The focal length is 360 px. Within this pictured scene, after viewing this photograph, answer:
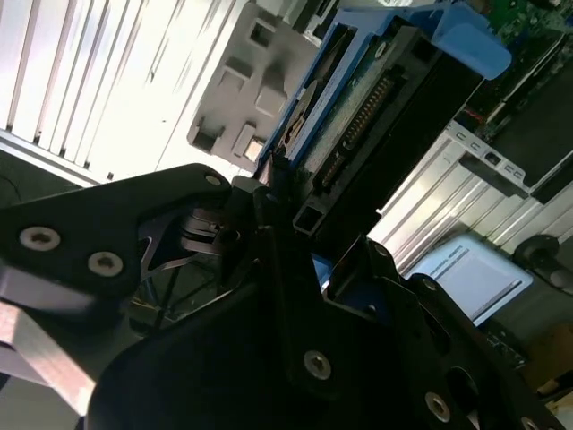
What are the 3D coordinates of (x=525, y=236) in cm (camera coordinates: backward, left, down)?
(-66.7, -45.6, 4.7)

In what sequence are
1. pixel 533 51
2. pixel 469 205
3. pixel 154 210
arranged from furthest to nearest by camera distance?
pixel 469 205 > pixel 533 51 > pixel 154 210

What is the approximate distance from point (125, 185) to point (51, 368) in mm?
45

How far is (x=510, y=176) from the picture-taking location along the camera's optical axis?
403mm

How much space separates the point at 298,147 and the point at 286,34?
378 mm

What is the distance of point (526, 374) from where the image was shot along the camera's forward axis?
80.63 inches

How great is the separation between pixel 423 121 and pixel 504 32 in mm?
485

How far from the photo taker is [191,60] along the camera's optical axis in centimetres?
49.7

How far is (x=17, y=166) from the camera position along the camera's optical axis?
145.5 cm

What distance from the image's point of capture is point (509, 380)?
0.09 metres

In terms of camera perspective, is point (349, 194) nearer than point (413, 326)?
No

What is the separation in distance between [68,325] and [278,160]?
0.372 ft

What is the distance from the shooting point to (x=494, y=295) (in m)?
0.70

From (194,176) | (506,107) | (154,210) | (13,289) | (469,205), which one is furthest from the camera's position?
(469,205)

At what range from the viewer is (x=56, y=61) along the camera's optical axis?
493mm

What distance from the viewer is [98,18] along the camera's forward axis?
0.47 meters

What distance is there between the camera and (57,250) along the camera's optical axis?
67mm

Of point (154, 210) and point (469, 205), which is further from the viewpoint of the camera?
point (469, 205)

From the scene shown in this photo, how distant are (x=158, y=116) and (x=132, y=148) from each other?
7.2cm

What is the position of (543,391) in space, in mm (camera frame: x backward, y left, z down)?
(-1979, -1454, 1014)

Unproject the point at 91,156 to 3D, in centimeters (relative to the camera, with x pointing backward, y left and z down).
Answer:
(-56.8, 31.2, -9.0)
